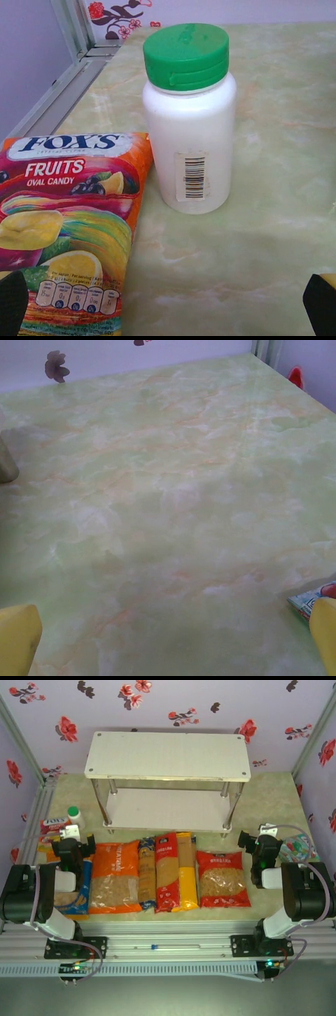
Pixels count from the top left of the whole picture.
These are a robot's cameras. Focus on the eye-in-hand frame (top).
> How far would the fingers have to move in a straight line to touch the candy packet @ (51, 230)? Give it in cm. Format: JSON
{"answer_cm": 9.5}
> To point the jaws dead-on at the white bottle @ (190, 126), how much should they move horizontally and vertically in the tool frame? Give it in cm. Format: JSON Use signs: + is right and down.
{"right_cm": 1.1, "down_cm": -2.6}
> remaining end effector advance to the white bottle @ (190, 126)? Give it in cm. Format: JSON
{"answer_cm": 6.7}
